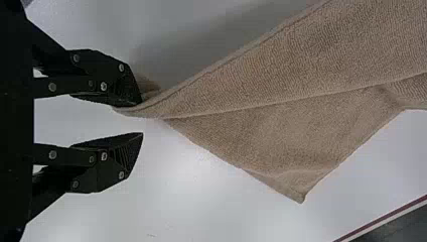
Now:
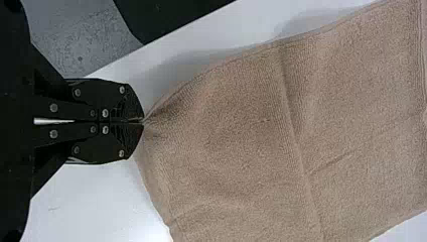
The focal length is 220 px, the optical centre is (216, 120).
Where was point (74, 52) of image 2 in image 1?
out of view
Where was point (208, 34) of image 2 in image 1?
out of view
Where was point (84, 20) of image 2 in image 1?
out of view
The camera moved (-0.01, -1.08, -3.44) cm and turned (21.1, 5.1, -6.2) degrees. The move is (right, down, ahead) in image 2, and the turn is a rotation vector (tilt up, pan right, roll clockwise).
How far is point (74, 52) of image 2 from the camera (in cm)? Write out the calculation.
Match in image 1: out of view, so can't triangulate
Depth ≈ 81.7 cm
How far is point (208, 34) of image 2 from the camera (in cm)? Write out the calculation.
Match in image 1: out of view, so can't triangulate
Depth ≈ 23.2 cm
